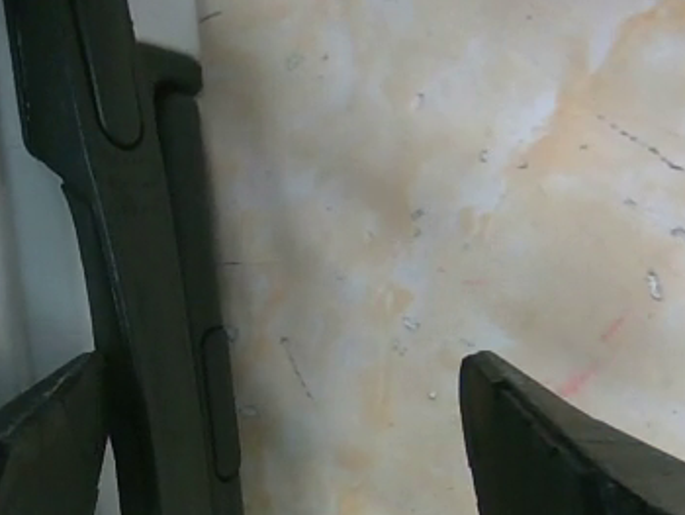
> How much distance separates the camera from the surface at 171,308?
approx. 15.9 centimeters
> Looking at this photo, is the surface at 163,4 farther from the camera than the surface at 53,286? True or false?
true
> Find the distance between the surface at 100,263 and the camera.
approx. 14.7 centimeters
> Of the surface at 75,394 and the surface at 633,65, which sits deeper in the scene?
the surface at 633,65
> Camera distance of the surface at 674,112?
approx. 17.1 centimeters
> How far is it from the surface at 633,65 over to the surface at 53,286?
approx. 13.3 centimeters
